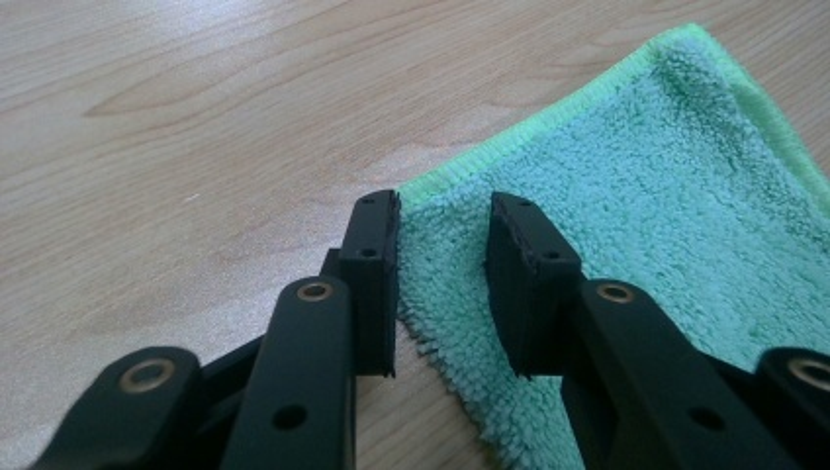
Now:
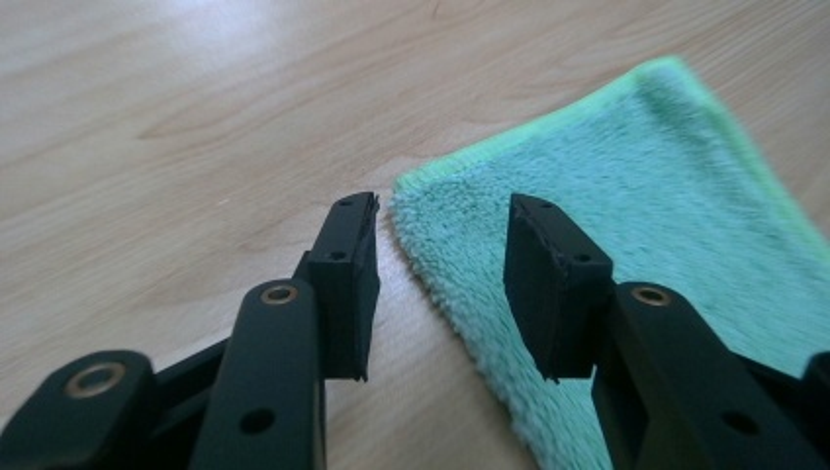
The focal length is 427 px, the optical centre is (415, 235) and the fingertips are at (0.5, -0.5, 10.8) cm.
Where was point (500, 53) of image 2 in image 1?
[525, 25]
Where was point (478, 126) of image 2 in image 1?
[501, 110]
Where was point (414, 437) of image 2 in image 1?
out of view
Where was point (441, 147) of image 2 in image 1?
[459, 135]
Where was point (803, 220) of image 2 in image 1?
out of view
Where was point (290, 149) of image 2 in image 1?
[277, 134]
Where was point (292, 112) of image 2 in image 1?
[280, 88]
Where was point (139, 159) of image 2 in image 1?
[86, 142]
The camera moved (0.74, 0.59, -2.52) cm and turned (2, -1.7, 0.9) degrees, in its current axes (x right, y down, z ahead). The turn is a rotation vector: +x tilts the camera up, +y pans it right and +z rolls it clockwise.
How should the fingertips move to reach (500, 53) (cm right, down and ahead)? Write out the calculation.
Match in image 1: (525, 25)
Lens distortion: small
With the camera's turn undone = (525, 25) rotated by (-2, 1.7, -0.9) degrees = (534, 40)
Shift in x = 534 - 500 = 34 px
Pixels from centre = 534 - 415 = 119 px
Depth = (focal length × move right - pixels from centre × move ahead) / shift = (427 × 0.74 - 119 × (-2.52)) / 34 = (315.98 - (-299.88)) / 34 = 615.86 / 34 = 18.1 cm
Right of the camera = (x - centre x) × depth / focal length = (500 - 415) × 18.1 / 427 = 3.6 cm
Down from the camera = (y - centre y) × depth / focal length = (53 - 235) × 18.1 / 427 = -7.7 cm
Offset = (right, down, depth) - fingertips = (3.6, -7.7, 18.1) - (0.5, -0.5, 10.8) = (3.1, -7.2, 7.3) cm
Between the fingers? no
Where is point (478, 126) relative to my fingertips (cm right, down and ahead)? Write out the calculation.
Match in image 1: (501, 110)
Lens distortion: small
With the camera's turn undone = (501, 110) rotated by (-2, 1.7, -0.9) degrees = (512, 124)
Shift in x = 512 - 478 = 34 px
Pixels from centre = 512 - 415 = 97 px
Depth = (focal length × move right - pixels from centre × move ahead) / shift = (427 × 0.74 - 97 × (-2.52)) / 34 = (315.98 - (-244.44)) / 34 = 560.42 / 34 = 16.5 cm
Right of the camera = (x - centre x) × depth / focal length = (478 - 415) × 16.5 / 427 = 2.4 cm
Down from the camera = (y - centre y) × depth / focal length = (126 - 235) × 16.5 / 427 = -4.2 cm
Offset = (right, down, depth) - fingertips = (2.4, -4.2, 16.5) - (0.5, -0.5, 10.8) = (1.9, -3.7, 5.7) cm
Between the fingers? no
